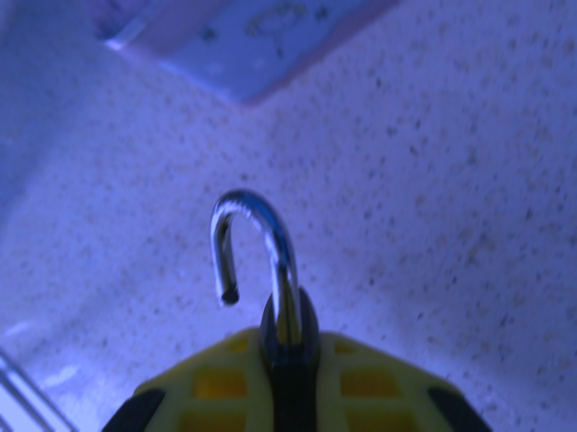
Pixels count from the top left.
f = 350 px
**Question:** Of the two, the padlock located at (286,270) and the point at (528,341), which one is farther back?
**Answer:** the point at (528,341)

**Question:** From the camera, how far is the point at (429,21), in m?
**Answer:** approximately 0.14m

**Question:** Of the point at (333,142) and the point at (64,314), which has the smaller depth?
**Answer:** the point at (333,142)

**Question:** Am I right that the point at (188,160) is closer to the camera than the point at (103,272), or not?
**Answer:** yes

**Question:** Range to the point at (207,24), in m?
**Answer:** approximately 0.11m

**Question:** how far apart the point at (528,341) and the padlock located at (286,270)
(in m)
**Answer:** approximately 0.10m

